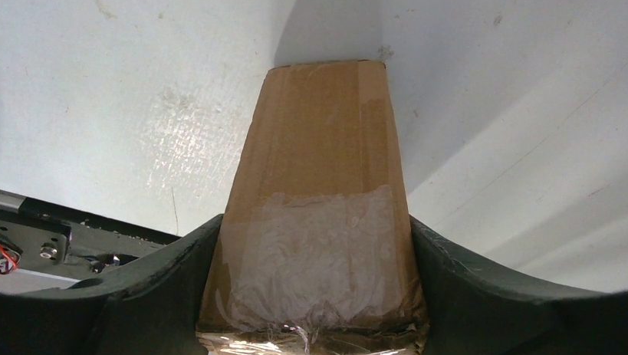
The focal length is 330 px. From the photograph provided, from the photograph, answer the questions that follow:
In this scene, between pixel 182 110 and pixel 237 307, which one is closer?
pixel 237 307

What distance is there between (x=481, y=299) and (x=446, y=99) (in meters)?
0.204

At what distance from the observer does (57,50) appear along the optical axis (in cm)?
20.6

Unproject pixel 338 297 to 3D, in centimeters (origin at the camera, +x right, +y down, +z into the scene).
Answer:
(0.8, 3.9, 10.7)

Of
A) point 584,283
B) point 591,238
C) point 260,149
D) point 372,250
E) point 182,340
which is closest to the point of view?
point 182,340

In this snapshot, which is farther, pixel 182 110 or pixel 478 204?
pixel 478 204

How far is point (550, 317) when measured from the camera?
0.162 feet

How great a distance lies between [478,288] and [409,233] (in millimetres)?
48

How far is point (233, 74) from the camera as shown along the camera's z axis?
0.223m

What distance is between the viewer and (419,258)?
0.361 feet

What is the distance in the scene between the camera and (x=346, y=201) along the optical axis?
12.7cm

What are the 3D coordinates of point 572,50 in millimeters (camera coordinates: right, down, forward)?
(176, -86, 221)

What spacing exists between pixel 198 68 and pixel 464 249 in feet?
0.639

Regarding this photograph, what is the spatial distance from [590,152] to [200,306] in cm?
34.6

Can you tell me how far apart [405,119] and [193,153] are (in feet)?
0.565

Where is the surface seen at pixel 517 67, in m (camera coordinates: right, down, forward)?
(0.142, -0.077, 0.228)

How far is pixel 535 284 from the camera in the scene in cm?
7.2

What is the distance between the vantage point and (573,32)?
0.212 m

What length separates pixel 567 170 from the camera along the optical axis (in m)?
0.306

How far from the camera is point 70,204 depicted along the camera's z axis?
1.011ft

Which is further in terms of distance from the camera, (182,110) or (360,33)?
(182,110)

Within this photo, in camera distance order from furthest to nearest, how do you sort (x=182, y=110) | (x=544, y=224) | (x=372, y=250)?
(x=544, y=224)
(x=182, y=110)
(x=372, y=250)

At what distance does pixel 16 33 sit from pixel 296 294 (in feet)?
0.752
